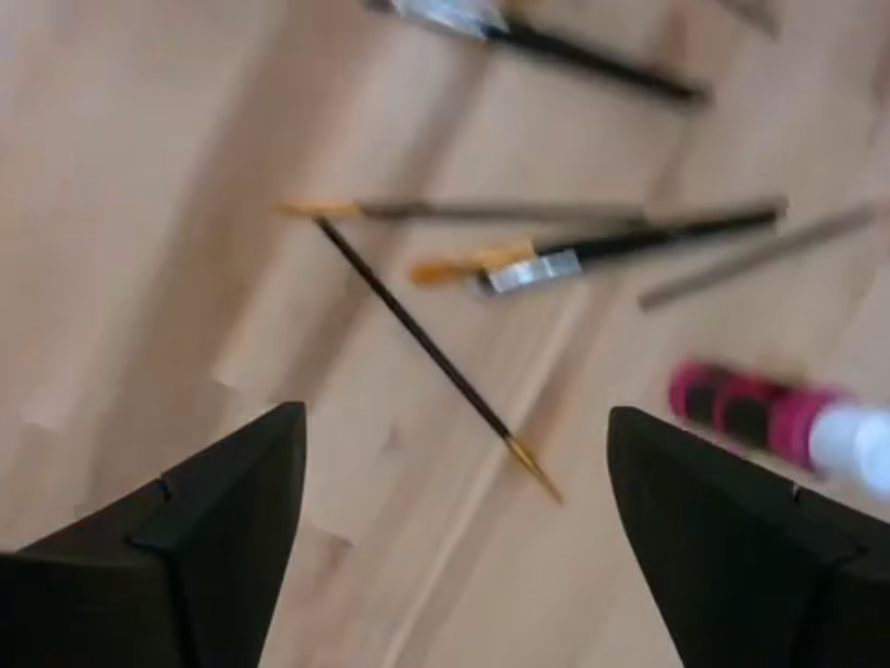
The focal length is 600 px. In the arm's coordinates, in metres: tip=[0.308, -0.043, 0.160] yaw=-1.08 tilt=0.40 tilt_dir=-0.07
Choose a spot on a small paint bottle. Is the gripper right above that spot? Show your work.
Small paint bottle: at (842, 436)
Going straight down, the gripper lands at: (350, 379)
Gap right in the picture ≈ 0.156 m
Gap up in the picture ≈ -0.016 m
Picture right, in the arm's axes = (cos(yaw), sin(yaw)) = (cos(-1.08), sin(-1.08)) = (0.471, -0.882)
Picture up, in the arm's axes = (-sin(yaw), cos(yaw)) = (0.882, 0.471)
Move = gap right × picture right + gap up × picture up = 0.156 × (0.471, -0.882) + (-0.016) × (0.882, 0.471) = (0.059, -0.145) m
New position = tip + move = (0.308, -0.043) + (0.059, -0.145) = (0.367, -0.188) m
Distance to move = √(0.059² + (-0.145)²) = 0.157 m
Lined up (within 0.02 m)? 0.157 ≥ 0.02, so no
